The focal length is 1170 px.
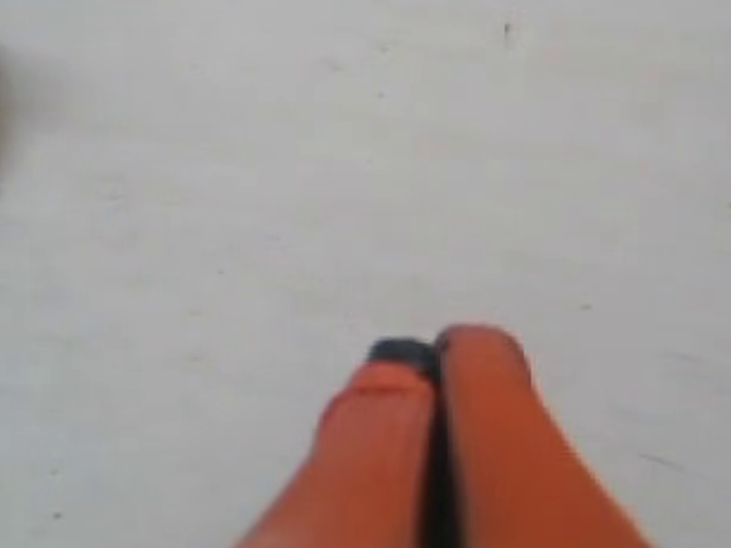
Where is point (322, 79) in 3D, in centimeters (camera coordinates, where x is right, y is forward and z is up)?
(-1.9, 49.6, 8.2)

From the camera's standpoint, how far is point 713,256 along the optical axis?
0.399 metres

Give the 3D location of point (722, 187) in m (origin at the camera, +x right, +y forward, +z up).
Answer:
(0.132, 0.428, 0.032)

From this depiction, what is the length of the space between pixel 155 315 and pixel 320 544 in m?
0.315

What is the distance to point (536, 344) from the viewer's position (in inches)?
14.69

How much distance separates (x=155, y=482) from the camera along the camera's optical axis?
34.1 centimetres

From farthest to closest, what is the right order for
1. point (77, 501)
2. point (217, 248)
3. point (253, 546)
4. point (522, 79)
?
point (522, 79) → point (217, 248) → point (77, 501) → point (253, 546)

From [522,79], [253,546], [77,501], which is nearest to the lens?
[253,546]

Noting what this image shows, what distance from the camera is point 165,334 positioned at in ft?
1.259

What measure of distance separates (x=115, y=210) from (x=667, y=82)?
23.1 centimetres

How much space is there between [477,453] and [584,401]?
26.8 centimetres

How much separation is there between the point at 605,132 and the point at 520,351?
0.424 feet

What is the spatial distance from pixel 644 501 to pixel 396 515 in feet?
0.840

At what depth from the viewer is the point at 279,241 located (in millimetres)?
416

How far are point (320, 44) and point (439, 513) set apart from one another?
43.2cm

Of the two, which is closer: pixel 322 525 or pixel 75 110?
pixel 322 525

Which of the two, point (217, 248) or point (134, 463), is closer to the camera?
point (134, 463)

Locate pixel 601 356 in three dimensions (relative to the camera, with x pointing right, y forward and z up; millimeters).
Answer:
(73, 368, -25)

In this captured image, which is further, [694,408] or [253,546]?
[694,408]

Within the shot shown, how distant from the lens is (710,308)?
0.381 metres

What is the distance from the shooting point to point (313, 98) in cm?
48.5

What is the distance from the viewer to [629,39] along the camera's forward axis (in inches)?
20.16

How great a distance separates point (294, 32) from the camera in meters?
0.527
